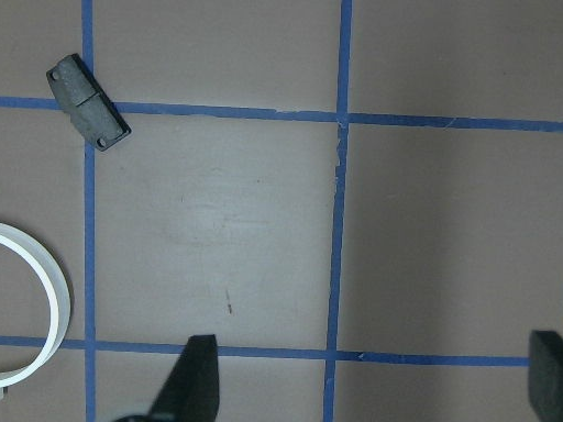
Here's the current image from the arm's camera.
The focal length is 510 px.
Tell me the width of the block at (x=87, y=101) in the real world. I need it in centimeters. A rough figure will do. 4 centimeters or so.
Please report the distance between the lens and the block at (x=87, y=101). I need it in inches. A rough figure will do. The camera is 19 inches from the block at (x=87, y=101).
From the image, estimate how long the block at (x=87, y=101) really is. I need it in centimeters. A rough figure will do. About 9 centimeters.
